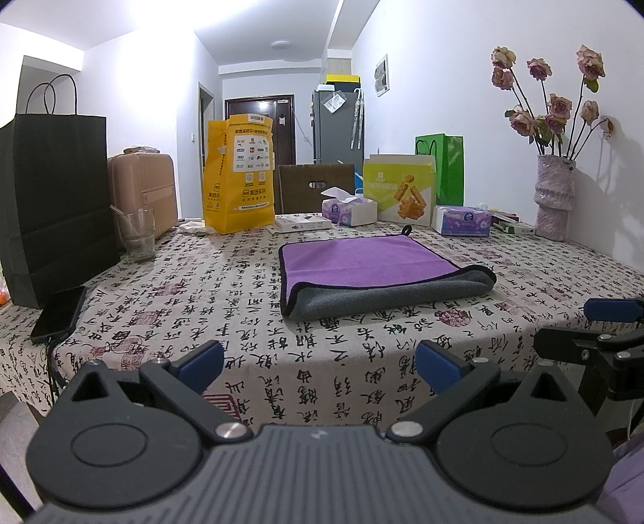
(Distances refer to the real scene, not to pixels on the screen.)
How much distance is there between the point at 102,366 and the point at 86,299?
1.361 ft

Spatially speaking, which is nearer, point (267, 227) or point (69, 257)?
point (69, 257)

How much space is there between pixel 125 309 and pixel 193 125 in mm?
3483

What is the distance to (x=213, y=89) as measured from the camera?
3.749 metres

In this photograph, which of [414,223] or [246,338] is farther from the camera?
[414,223]

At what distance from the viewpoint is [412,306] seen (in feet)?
1.147

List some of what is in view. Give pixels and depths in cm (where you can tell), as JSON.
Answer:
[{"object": "yellow bag", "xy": [239, 173], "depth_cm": 69.9}, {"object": "glass", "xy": [134, 234]}, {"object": "table", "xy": [200, 323], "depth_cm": 32.0}, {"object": "phone", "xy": [58, 314]}, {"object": "black paper bag", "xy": [51, 202]}]

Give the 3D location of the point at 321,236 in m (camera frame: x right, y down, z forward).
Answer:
(0.003, -0.075, 0.688)

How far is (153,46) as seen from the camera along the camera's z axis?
2149 millimetres

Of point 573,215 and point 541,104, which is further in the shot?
point 541,104

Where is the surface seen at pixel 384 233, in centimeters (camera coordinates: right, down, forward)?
(15.4, -8.6, 71.2)

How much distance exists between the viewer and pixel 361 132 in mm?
3170

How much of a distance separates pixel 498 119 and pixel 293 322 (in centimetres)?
120.3

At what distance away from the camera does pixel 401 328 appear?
0.303 meters

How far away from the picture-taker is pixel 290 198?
59.59 inches

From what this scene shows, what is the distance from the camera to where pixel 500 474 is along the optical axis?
0.128 feet

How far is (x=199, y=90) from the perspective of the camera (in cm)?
318.1

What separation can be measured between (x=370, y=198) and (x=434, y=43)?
1290mm
